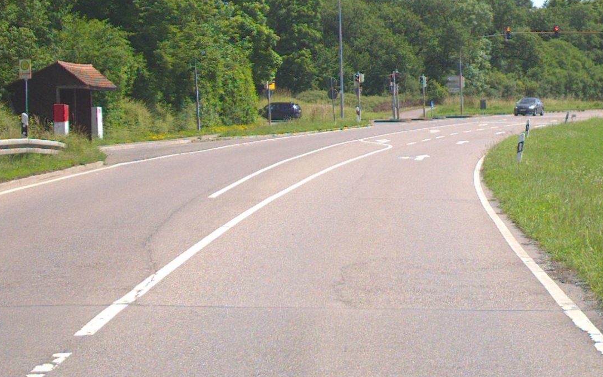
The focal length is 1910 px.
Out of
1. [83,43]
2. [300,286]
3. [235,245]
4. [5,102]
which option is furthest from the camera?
[83,43]

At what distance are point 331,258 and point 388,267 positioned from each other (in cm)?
127

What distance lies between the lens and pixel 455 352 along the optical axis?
11.9 metres

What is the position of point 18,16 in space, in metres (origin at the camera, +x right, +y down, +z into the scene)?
(-10.21, -6.14, 68.95)

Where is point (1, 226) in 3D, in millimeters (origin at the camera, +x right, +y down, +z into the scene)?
(-3752, 476, 23982)

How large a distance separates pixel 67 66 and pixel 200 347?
58.5 m

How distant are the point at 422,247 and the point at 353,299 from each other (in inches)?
221

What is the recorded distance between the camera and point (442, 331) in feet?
42.6

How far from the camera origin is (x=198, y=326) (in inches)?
511

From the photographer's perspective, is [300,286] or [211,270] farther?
[211,270]

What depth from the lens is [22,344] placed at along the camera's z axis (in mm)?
12104

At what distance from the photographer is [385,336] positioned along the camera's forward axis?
1265 centimetres

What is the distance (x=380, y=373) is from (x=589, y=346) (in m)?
2.04

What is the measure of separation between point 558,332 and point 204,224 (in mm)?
11289

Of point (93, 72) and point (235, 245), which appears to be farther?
point (93, 72)

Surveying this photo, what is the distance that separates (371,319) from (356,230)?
9684 mm

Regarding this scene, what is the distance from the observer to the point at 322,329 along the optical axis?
12948mm

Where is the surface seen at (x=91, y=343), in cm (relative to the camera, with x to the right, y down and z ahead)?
(-132, 97, 1209)

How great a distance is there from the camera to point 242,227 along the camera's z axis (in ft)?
77.8

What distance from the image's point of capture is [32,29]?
6936cm

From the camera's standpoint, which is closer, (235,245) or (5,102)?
(235,245)

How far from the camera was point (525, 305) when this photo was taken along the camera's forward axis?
1470 cm

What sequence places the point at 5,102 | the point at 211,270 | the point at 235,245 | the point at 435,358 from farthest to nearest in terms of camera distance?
the point at 5,102
the point at 235,245
the point at 211,270
the point at 435,358
